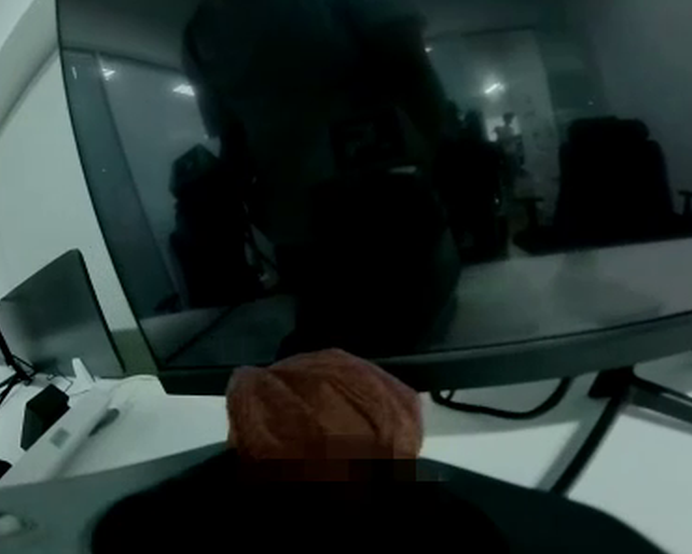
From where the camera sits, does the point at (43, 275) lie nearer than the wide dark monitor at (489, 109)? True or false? false
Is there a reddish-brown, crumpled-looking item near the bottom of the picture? Yes, a reddish-brown, crumpled-looking item is near the bottom.
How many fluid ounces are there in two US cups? There are 16 US fluid ounces in two US cups.
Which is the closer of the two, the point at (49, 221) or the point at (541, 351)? the point at (541, 351)
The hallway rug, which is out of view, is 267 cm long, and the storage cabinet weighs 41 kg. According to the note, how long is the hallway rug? The hallway rug is 267 cm long.
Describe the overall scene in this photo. The photo shows a white desk in what looks like an office, with a big dark screen filling much of the view. Lights and office chairs are reflected in the screen. A soft, reddish-brown item sits in front of it, and cables and small items lie on the desk.
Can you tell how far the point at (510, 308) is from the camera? about 9.5 centimeters
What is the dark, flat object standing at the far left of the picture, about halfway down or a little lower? It is a monitor with a dark screen.
